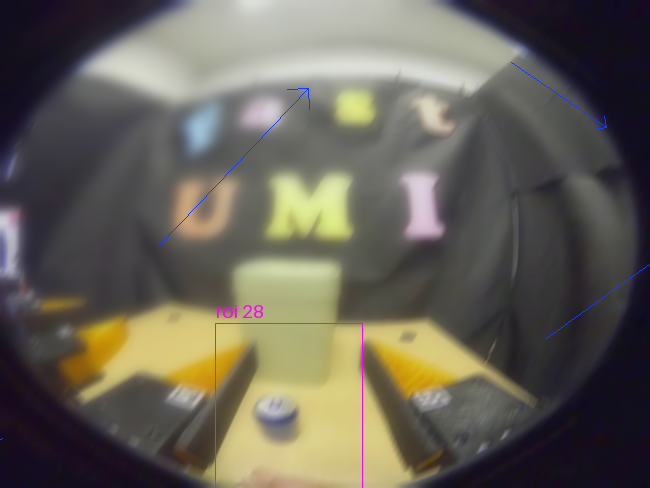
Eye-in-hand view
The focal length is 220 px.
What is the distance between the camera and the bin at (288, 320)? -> Approximately 368mm
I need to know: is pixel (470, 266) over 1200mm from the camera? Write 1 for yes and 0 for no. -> 0
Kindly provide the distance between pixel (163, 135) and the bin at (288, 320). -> Approximately 1344mm
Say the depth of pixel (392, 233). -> Approximately 832mm
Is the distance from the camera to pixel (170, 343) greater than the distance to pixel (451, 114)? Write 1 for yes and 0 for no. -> 0
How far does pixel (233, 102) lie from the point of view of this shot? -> Approximately 907mm
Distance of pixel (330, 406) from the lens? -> Approximately 315mm
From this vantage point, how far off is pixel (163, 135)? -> Approximately 843mm
